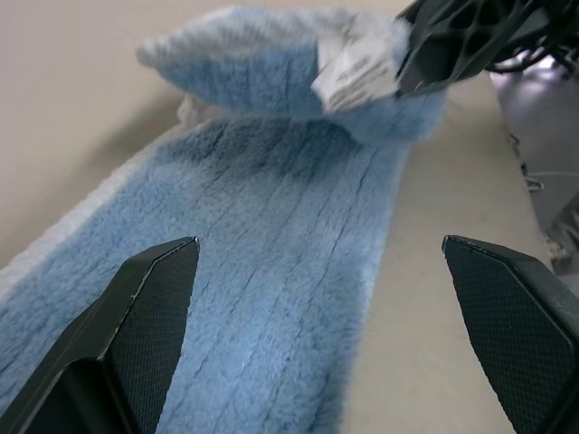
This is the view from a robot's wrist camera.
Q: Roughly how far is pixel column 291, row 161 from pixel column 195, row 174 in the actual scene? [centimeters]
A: 4.7
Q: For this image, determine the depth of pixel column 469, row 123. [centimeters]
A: 25.1
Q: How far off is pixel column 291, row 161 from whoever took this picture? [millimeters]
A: 176
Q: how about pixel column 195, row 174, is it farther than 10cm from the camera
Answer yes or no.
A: Yes.
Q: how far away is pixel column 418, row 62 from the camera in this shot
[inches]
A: 4.3
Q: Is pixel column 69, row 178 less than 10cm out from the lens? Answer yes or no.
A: No.
